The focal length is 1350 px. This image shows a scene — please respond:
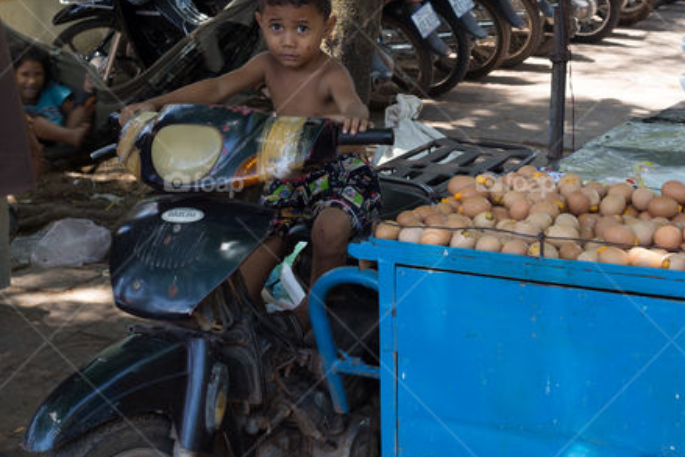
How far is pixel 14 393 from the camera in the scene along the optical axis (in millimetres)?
4460

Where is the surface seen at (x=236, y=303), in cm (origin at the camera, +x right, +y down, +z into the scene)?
(-23, 16, 297)

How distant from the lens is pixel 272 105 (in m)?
3.78

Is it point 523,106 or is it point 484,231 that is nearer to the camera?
point 484,231

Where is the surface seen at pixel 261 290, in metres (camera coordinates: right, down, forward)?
(-0.19, 0.15, 3.20)

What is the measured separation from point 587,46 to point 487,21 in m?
1.91

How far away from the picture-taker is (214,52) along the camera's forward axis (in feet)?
22.3

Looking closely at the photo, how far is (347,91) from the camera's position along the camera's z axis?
3623 mm

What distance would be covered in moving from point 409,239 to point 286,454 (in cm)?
66

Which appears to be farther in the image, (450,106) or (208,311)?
(450,106)

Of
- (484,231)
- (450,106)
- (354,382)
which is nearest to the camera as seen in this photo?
(484,231)

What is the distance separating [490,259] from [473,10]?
6.52 m

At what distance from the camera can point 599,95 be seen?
9.11m

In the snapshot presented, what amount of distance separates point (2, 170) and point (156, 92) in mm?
3235

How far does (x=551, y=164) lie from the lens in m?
3.84

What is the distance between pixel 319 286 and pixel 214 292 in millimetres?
302

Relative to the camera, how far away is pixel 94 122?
20.4ft

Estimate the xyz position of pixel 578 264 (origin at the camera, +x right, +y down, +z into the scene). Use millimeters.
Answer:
(462, 71, 2615)

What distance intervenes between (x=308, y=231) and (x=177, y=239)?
53cm

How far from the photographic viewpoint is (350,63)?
5.26 meters

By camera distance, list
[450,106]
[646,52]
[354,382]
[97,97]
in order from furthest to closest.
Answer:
1. [646,52]
2. [450,106]
3. [97,97]
4. [354,382]

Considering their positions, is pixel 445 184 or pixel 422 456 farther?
pixel 445 184

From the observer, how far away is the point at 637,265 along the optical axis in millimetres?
2576
